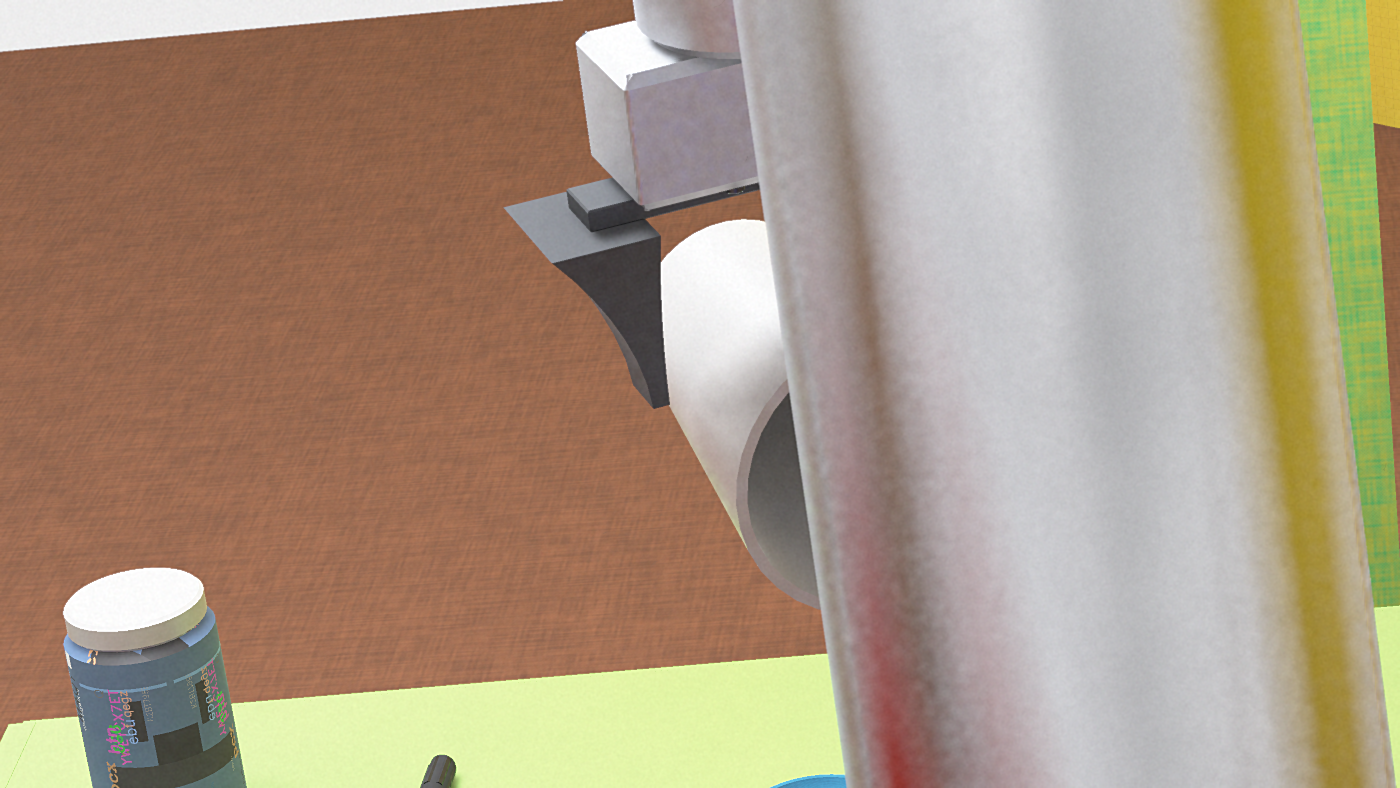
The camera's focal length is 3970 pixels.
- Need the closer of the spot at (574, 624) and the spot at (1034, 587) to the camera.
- Going with the spot at (1034, 587).
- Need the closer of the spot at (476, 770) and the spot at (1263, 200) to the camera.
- Going with the spot at (1263, 200).
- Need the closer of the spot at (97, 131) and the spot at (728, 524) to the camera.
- Going with the spot at (728, 524).
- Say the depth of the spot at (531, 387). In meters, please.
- 3.88 m or so.
